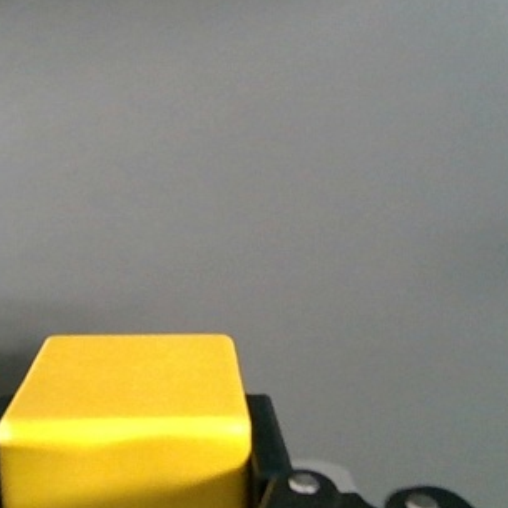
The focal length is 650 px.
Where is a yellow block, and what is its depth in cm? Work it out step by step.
Position in the image: (122, 438)
Endpoints: (0, 470), (245, 470)
Apparent size = 245 − 0 = 245 px
Real size ≈ 4.7 cm
Depth = focal length × real size / apparent size = 650 × 4.7 / 245 = 12.5 cm
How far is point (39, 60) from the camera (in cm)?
53.2
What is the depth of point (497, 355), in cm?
54.1
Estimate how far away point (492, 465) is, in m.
0.559
